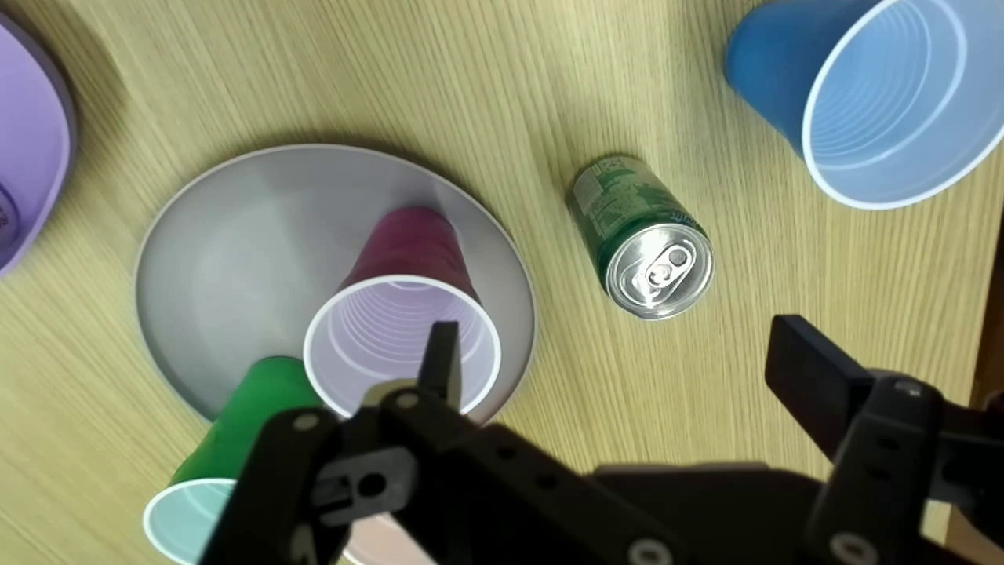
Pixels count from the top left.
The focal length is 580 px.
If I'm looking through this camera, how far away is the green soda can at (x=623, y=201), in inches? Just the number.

11.7

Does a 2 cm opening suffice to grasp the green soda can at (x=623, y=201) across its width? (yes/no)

no

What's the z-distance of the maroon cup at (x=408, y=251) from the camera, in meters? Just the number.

0.289

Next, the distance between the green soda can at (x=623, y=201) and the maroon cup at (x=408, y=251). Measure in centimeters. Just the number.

11.3

